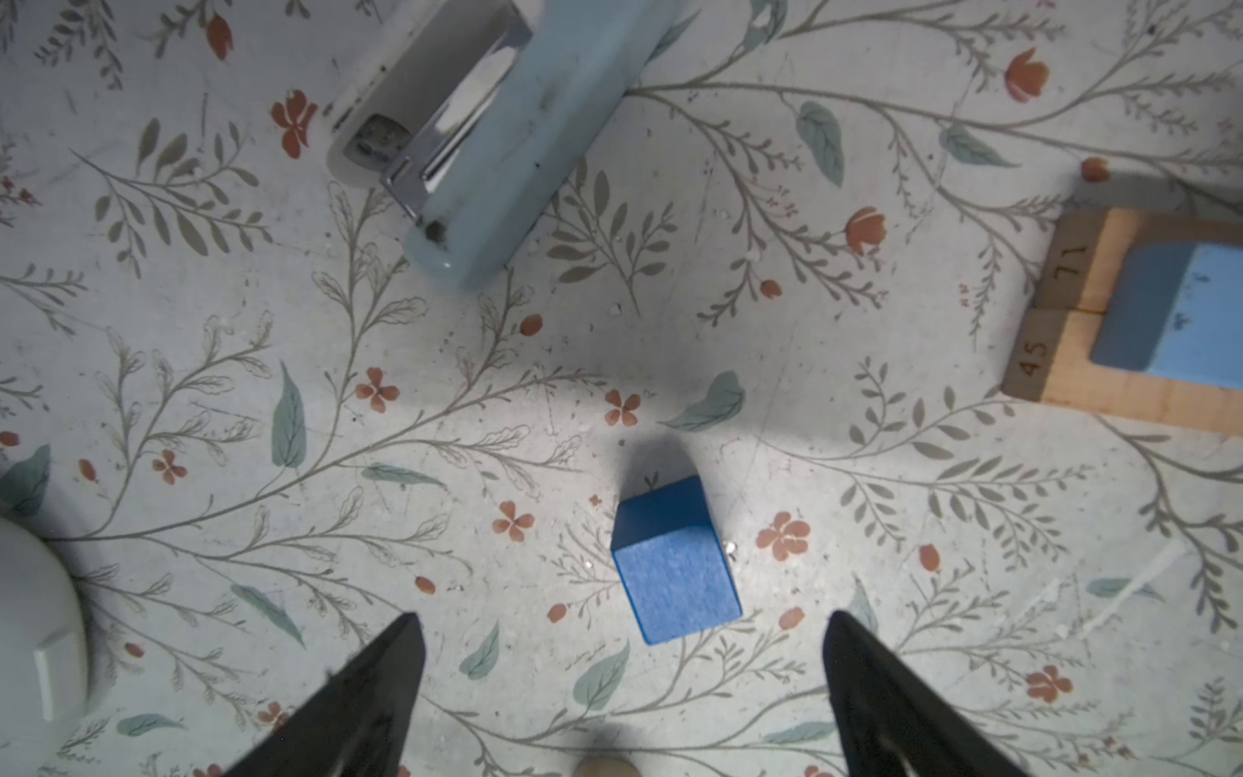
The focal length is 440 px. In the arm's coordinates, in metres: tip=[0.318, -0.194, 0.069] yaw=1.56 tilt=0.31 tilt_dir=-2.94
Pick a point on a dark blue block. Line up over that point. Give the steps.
Dark blue block: pixel (672, 572)
Spot straight below the gripper: (624, 567)
Gap right in the image ≈ 0.013 m
Gap up in the image ≈ -0.001 m
Image right, in the arm's axes = (cos(yaw), sin(yaw)) = (cos(1.56), sin(1.56)) = (0.011, 1.000)
Image up, in the arm's axes = (-sin(yaw), cos(yaw)) = (-1.000, 0.011)
Move = gap right × image right + gap up × image up = 0.013 × (0.011, 1.000) + (-0.001) × (-1.000, 0.011) = (0.001, 0.013) m
New position = tip + move = (0.318, -0.194) + (0.001, 0.013) = (0.319, -0.181) m
Distance to move = √(0.001² + 0.013²) = 0.013 m
Lined up to begin with (within 0.02 m)? 0.013 < 0.02, so yes
